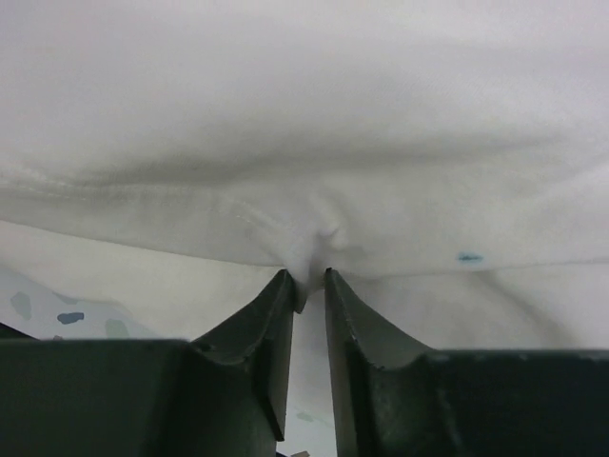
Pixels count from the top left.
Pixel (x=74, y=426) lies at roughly 2.9 cm from the camera.
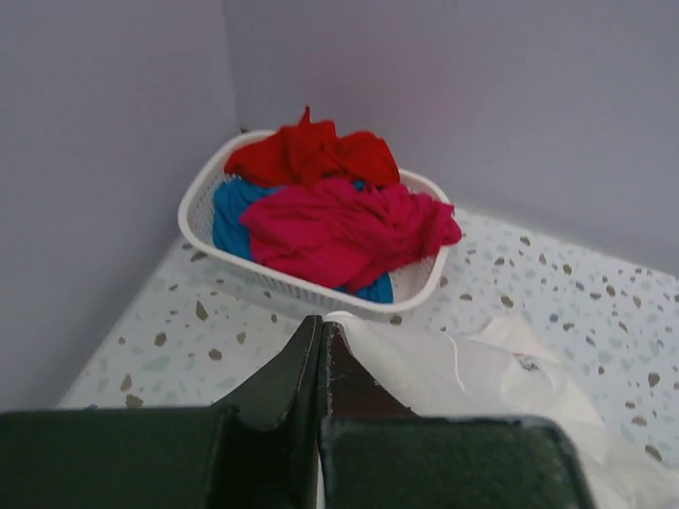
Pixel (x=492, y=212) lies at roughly 70.6 cm from the camera.
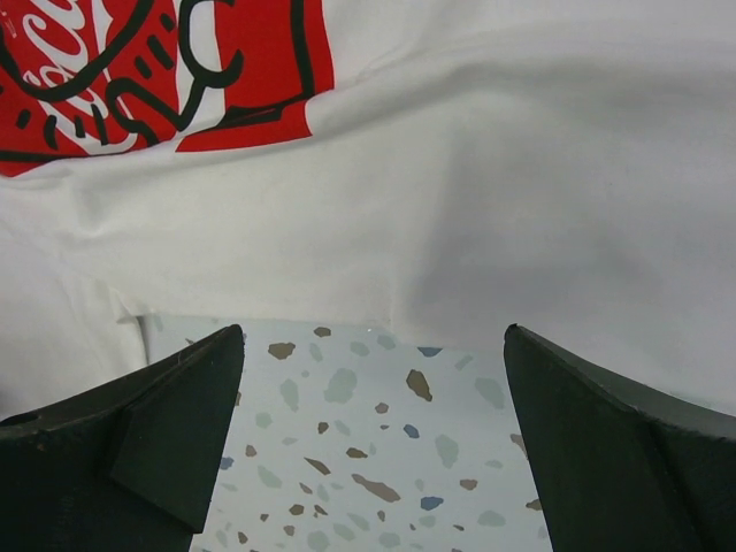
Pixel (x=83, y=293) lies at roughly 30.0 cm from the camera.
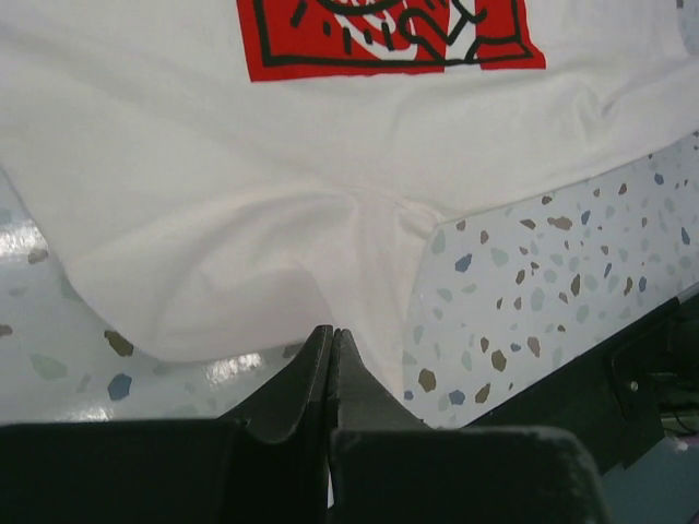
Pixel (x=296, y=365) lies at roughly 10.5 cm from the camera.
